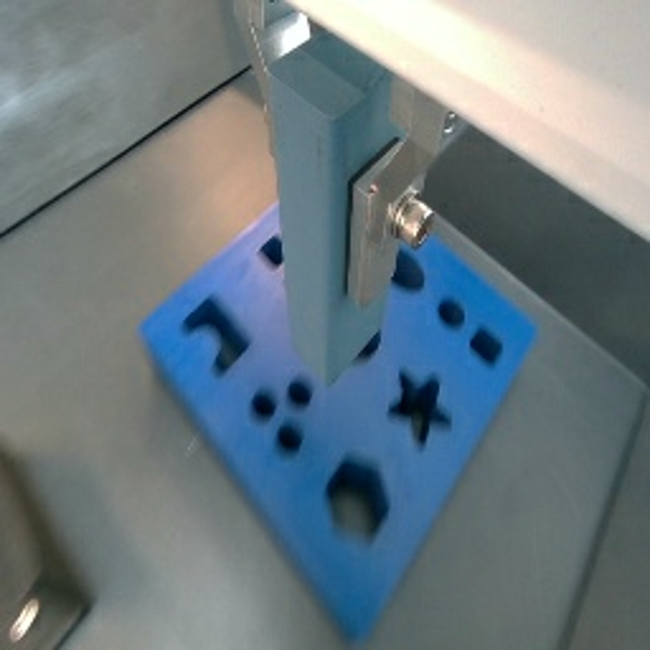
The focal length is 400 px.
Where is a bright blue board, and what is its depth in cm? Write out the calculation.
Pixel: (394, 437)
Edge pixels: (245, 484), (480, 283)
Apparent size = √((480 - 245)² + (484 - 283)²) = 309 px
Physical size ≈ 22.7 cm
Depth = focal length × physical size / apparent size = 400 × 22.7 / 309 = 29.4 cm
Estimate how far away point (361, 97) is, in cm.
10.8
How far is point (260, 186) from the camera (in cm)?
44.8
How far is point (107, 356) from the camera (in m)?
0.349
